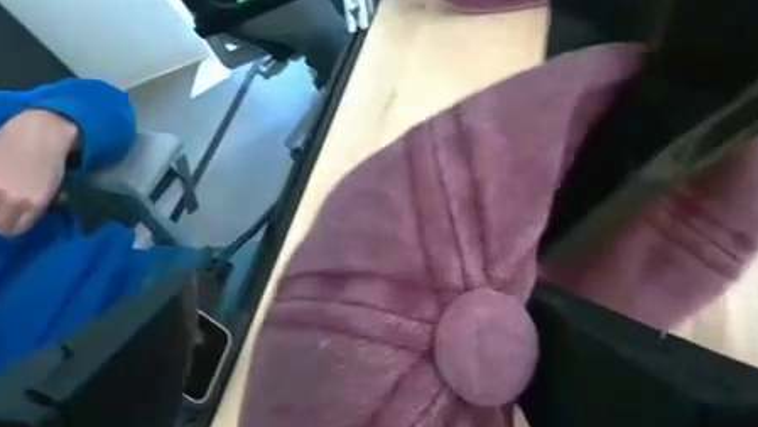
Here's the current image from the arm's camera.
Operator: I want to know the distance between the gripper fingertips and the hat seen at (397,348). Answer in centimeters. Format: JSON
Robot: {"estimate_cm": 2.5}
